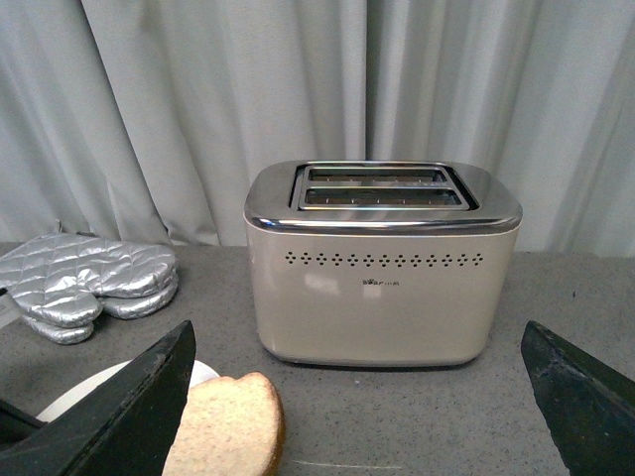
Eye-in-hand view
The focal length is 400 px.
Hooking the round white plate near (201, 372) and towing it rightward across the picture would take it which way, away from the centre or toward the centre?
Toward the centre
If the gripper moved a little to the left in this view, would it get closer to the toaster near (380, 258)?
No
A guess about which side of the bread near (230, 435) the toaster near (380, 258) is on turned out correct. Which side was guessed, left or right?
Right
Which side of the image, left or right, is nearer to the round white plate near (201, 372)?
Left
From the camera's view, which way should the gripper move to get away from the bread near (230, 435): left or right?
Right
